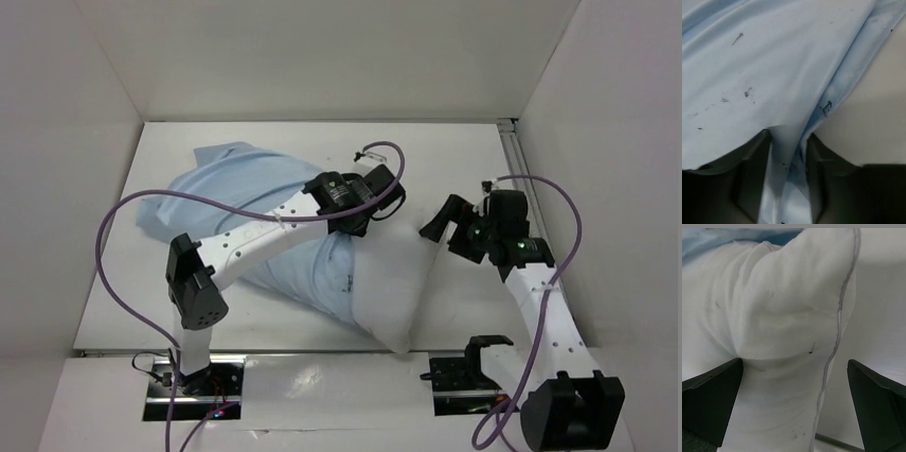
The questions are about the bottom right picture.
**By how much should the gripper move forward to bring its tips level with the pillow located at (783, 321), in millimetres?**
11 mm

